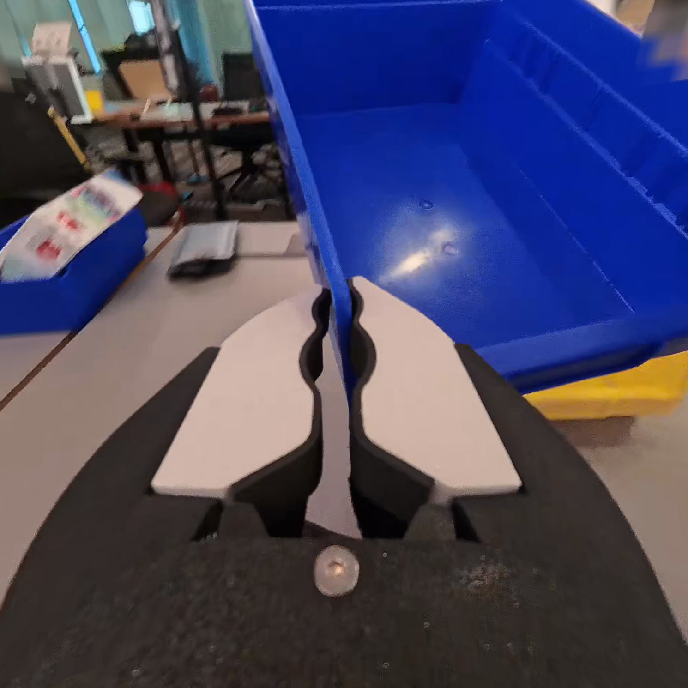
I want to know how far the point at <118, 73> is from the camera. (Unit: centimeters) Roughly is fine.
222
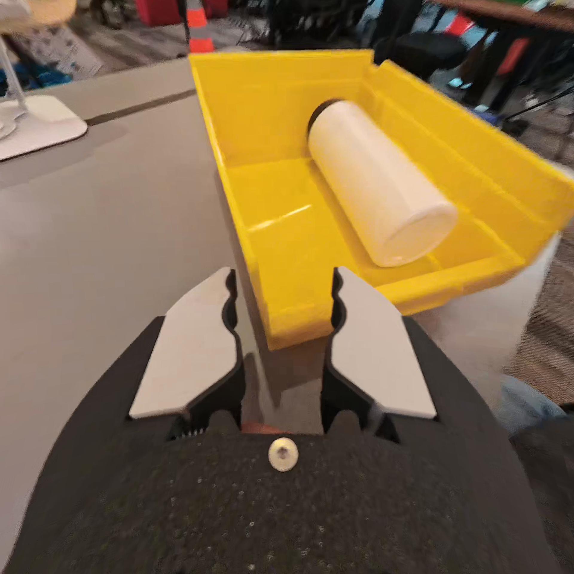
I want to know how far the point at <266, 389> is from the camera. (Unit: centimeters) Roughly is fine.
17
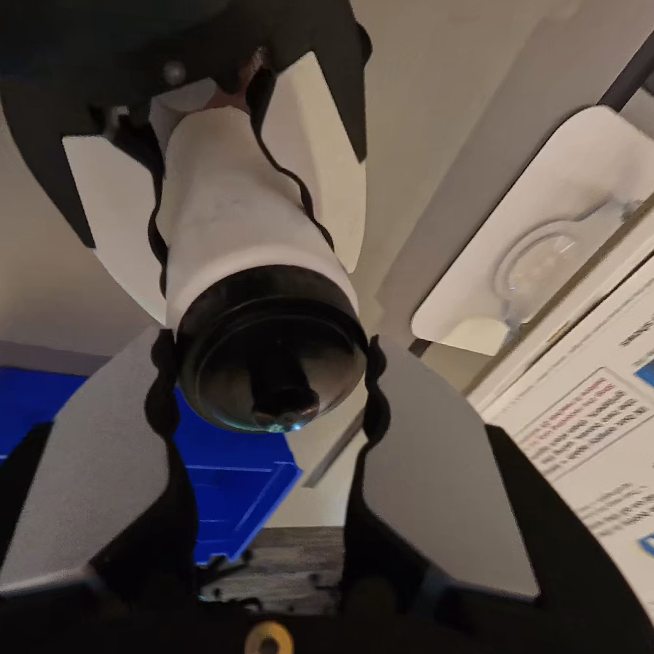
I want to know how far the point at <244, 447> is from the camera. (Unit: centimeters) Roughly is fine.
37
